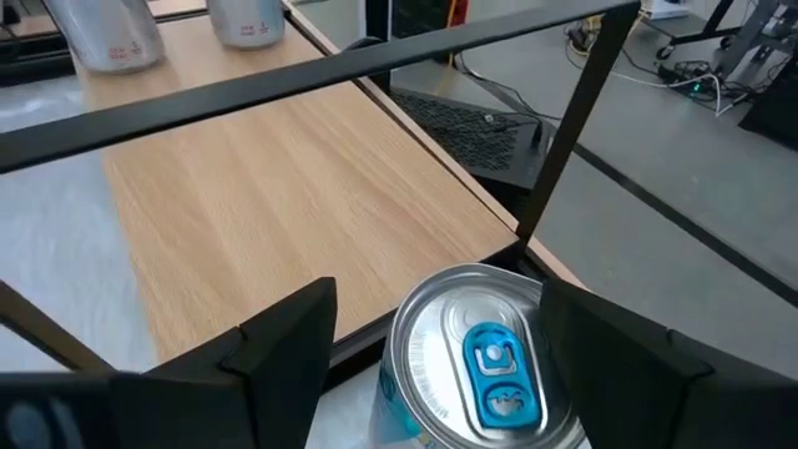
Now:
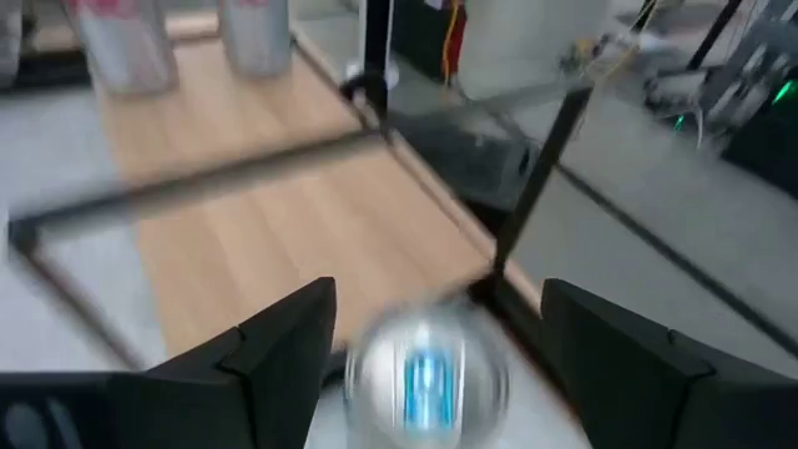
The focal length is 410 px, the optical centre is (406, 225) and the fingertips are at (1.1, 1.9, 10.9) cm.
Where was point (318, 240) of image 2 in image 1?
[324, 225]
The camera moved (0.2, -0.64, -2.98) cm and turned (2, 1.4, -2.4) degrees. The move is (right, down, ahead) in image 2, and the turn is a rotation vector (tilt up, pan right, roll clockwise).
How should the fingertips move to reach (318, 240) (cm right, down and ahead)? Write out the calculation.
Same point in image 1: (324, 225)
Lens distortion: small
With the camera's turn undone = (324, 225) rotated by (-2, -1.4, 2.4) degrees = (313, 236)
Parallax in x = 313 - 318 = -5 px, too small to triangulate
Depth by eye ≈ 27.3 cm
Right of the camera = (x - centre x) · depth / focal length = (318 - 406) · 27.3 / 410 = -5.9 cm
Down from the camera = (y - centre y) · depth / focal length = (240 - 225) · 27.3 / 410 = 1.0 cm
From the fingertips = (right, down, depth) - fingertips = (-5.9, 1.0, 27.3) - (1.1, 1.9, 10.9) = (-7.0, -0.9, 16.4) cm
Between the fingers? no
